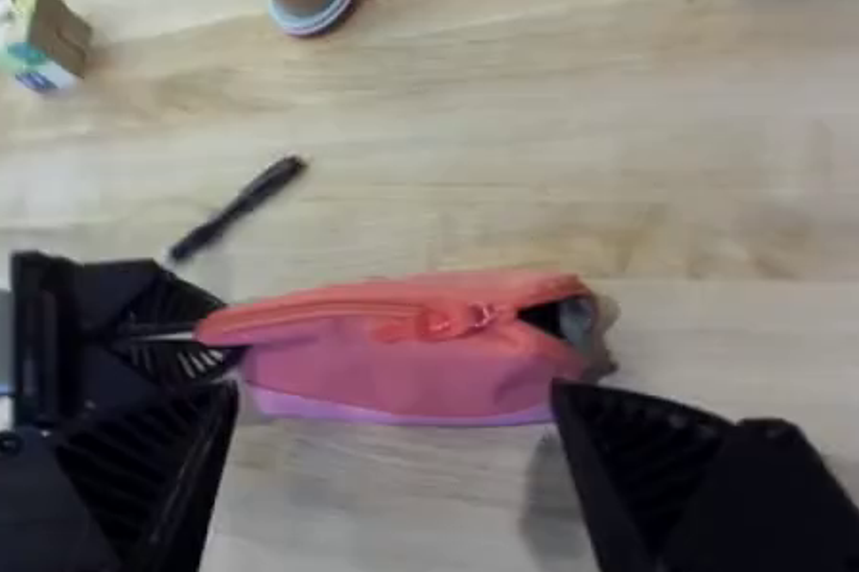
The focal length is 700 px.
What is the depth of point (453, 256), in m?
0.45
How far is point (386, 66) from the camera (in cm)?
50.8
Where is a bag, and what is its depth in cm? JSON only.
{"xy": [428, 350], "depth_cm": 34.5}
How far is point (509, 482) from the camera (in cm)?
39.6
